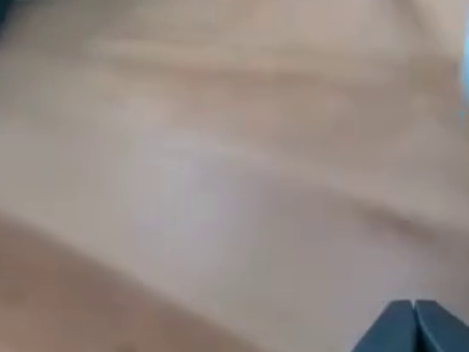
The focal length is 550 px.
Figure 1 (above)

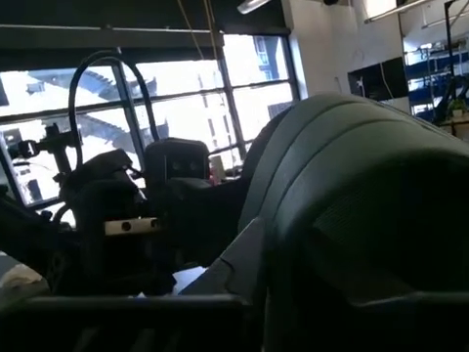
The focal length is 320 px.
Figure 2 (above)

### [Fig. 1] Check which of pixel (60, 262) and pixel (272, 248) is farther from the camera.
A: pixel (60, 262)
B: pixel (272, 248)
A

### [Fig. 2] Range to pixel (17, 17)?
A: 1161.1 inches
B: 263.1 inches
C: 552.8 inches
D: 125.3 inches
D

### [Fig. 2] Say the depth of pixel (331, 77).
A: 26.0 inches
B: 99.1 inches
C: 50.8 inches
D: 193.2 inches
D

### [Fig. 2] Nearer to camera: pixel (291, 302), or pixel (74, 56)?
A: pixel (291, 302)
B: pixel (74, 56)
A

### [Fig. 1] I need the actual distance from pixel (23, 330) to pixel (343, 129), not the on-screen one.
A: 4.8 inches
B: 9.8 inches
A

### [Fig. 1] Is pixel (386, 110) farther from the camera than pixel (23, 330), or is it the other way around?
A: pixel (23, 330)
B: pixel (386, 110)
A

